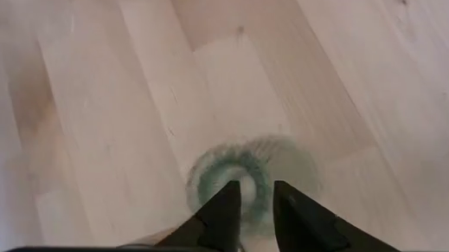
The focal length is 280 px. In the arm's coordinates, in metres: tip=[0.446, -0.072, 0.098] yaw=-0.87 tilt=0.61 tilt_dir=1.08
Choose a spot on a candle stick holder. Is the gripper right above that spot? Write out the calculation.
Candle stick holder: at (252, 177)
Where the gripper would land: (278, 198)
Gap right in the image ≈ -0.019 m
Gap up in the image ≈ 0.016 m
Image right, in the arm's axes = (cos(yaw), sin(yaw)) = (cos(-0.87), sin(-0.87)) = (0.645, -0.764)
Image up, in the arm's axes = (-sin(yaw), cos(yaw)) = (0.764, 0.645)
Move = gap right · image right + gap up · image up = -0.019 · (0.645, -0.764) + 0.016 · (0.764, 0.645) = (0.000, 0.025) m
Target = tip + move = (0.446, -0.072) + (0.000, 0.025) = (0.446, -0.047) m
Distance to move = √(0.000² + 0.025²) = 0.025 m
Lined up (within 0.02 m)? 0.025 ≥ 0.02, so no
